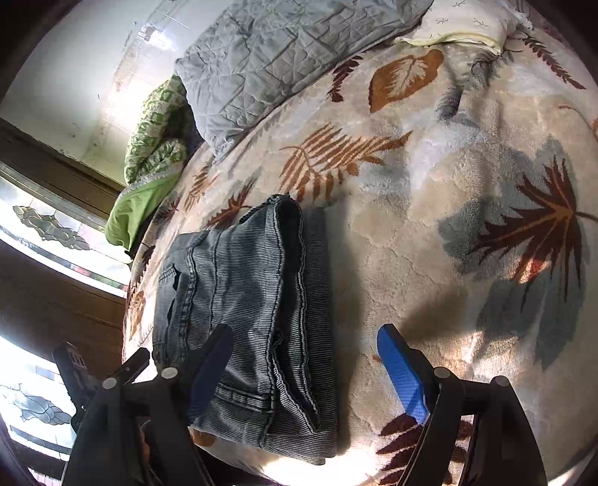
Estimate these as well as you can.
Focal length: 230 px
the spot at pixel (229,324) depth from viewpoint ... 164 millimetres
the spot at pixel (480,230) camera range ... 108 millimetres
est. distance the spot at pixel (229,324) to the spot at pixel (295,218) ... 96 millimetres
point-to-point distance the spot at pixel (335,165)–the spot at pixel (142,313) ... 531 millimetres
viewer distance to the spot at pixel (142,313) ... 450 millimetres
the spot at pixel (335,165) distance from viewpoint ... 219 millimetres
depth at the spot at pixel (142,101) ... 618 millimetres
